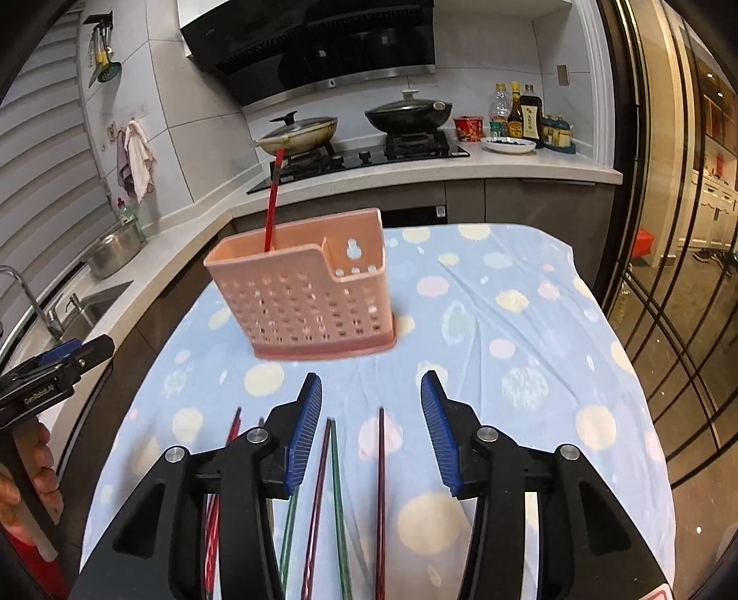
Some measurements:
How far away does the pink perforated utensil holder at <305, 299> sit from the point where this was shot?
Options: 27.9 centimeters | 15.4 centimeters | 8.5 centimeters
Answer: 27.9 centimeters
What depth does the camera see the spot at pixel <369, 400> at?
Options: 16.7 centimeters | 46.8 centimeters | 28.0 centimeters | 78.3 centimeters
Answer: 28.0 centimeters
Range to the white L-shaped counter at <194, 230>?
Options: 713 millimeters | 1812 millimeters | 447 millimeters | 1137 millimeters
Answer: 713 millimeters
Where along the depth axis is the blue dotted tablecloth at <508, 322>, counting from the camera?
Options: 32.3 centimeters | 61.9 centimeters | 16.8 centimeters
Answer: 32.3 centimeters
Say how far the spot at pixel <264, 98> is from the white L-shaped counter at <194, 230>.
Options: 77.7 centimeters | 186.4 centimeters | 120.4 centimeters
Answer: 77.7 centimeters
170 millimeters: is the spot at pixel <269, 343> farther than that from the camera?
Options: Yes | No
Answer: Yes
